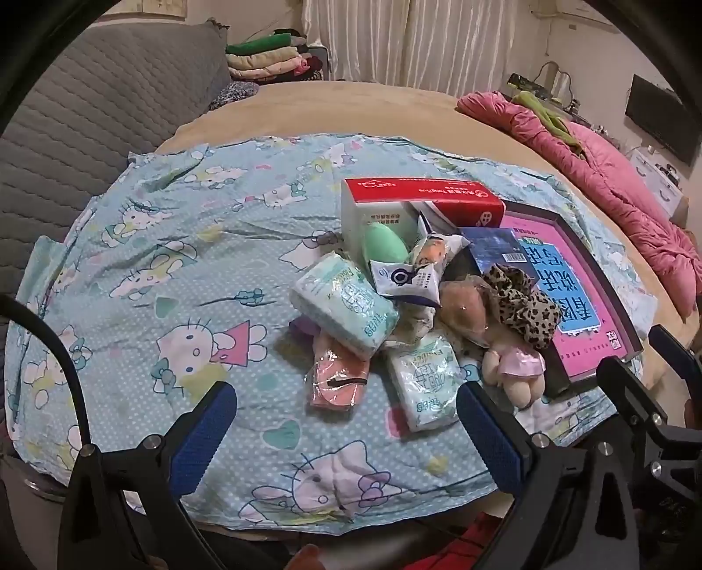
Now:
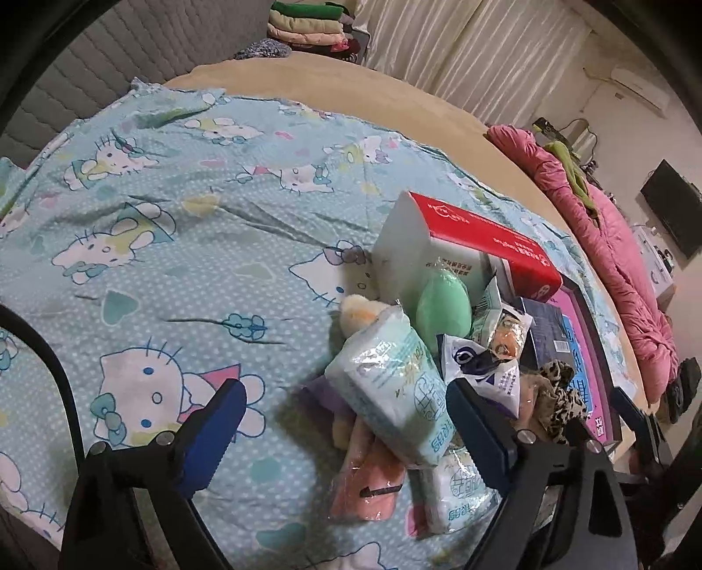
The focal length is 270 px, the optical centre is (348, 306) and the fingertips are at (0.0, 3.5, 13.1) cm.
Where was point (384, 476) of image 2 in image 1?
[345, 369]
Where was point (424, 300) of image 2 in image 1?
[363, 247]
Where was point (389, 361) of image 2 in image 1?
[322, 278]
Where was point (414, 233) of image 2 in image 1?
[349, 206]
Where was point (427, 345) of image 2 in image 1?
[365, 273]
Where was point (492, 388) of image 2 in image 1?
[411, 286]
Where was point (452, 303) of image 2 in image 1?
[381, 241]
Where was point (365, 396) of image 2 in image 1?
[309, 303]
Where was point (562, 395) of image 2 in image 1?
[515, 294]
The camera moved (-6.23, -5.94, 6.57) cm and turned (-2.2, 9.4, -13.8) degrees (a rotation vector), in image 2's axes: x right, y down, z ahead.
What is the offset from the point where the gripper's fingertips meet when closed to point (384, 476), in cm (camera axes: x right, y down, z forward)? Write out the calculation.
Match in image 1: (345, 369)
Lens distortion: too large to triangulate
Depth ~ 12.4 cm
Right of the camera ~ 1.9 cm
Down from the camera ~ 9.2 cm
From the fingertips = (right, down, depth) - fingertips = (1.9, 9.2, 12.4) - (0.0, 3.5, 13.1) = (1.9, 5.7, -0.7) cm
If I closed now, would that point be between the fingertips? no
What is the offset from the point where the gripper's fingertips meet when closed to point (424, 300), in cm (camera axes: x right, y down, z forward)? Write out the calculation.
Match in image 1: (363, 247)
Lens distortion: small
With the camera's turn undone = (363, 247) rotated by (2.2, -9.4, 13.8) degrees = (334, 236)
Disparity in x = 334 - 424 = -90 px
Pixels from centre = 334 - 348 = -14 px
Depth = (focal length * move right - pixels from centre * move ahead) / disparity = (270 * (-6.23) - (-14) * 6.57) / (-90) = (-1682.1 - (-91.98)) / (-90) = -1590.12 / (-90) = 17.7 cm
Right of the camera ~ 5.1 cm
Down from the camera ~ -0.5 cm
From the fingertips = (right, down, depth) - fingertips = (5.1, -0.5, 17.7) - (0.0, 3.5, 13.1) = (5.1, -4.0, 4.6) cm
If I closed now, would that point be between the fingertips? no
